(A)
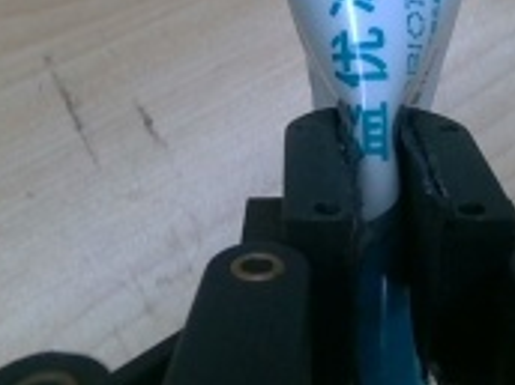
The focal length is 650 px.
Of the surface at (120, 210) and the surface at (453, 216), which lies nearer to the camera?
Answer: The surface at (453, 216).
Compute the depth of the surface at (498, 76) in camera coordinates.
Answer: 20.6 centimeters.
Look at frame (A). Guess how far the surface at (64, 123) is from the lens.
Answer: 21.7 centimeters.
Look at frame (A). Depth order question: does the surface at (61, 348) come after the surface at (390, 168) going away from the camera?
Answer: Yes.
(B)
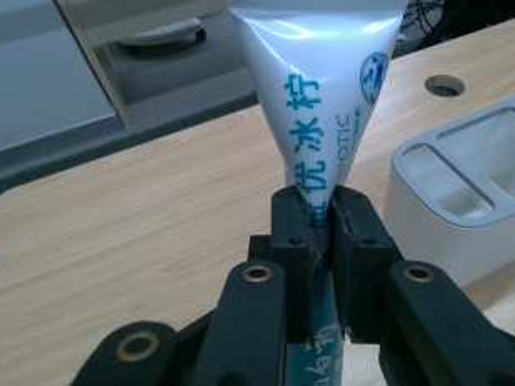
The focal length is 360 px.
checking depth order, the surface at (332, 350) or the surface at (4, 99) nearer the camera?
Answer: The surface at (332, 350).
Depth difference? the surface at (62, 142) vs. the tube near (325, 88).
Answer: 126.9 centimeters.
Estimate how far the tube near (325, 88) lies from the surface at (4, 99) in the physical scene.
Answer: 141.7 centimeters.
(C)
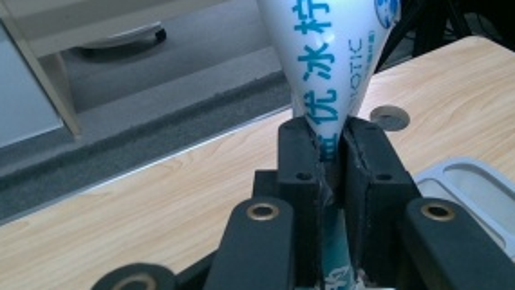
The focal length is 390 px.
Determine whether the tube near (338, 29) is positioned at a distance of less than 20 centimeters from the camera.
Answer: Yes.
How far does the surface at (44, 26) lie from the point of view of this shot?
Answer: 116.7 centimeters.
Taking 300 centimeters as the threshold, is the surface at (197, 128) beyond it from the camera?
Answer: No.
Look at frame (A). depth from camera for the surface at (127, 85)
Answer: 21.6 centimeters.
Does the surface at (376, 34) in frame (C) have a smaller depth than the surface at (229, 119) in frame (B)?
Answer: Yes.
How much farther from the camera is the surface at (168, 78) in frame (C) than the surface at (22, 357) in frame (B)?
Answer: 129.4 centimeters.
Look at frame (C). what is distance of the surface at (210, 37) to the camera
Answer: 179.1 centimeters.
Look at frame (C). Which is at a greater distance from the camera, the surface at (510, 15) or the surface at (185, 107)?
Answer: The surface at (185, 107).
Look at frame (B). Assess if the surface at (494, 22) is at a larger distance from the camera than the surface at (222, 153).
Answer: Yes.
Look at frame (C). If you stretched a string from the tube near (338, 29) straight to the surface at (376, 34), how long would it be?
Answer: 1.0 centimeters.
